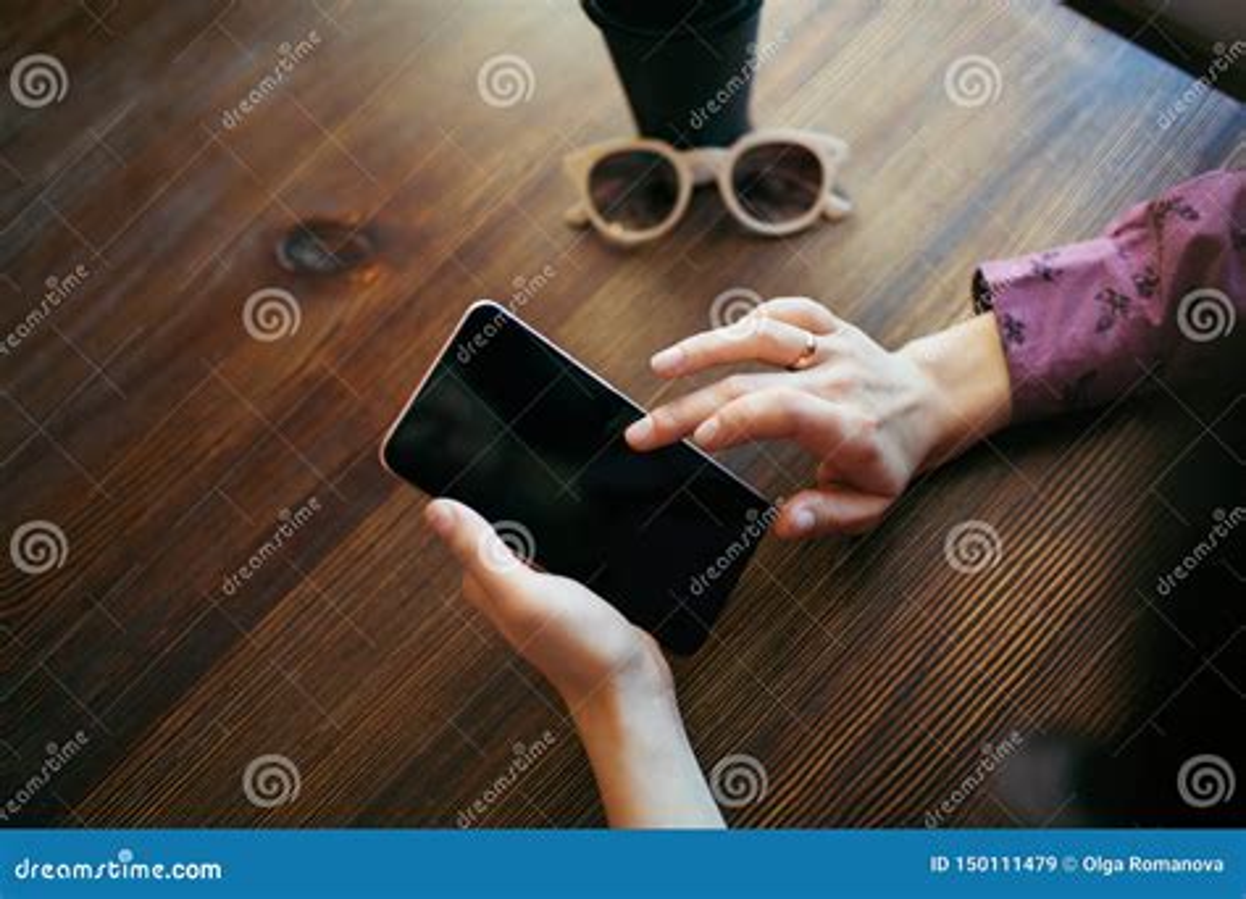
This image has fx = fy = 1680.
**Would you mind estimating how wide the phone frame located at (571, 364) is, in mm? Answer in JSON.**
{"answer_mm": 86}

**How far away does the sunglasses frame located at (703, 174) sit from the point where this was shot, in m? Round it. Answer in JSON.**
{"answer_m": 0.79}

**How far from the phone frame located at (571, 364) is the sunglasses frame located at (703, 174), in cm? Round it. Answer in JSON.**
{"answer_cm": 12}

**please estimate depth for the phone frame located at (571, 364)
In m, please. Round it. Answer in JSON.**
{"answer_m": 0.73}

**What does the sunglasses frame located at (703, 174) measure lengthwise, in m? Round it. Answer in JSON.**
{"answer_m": 0.12}

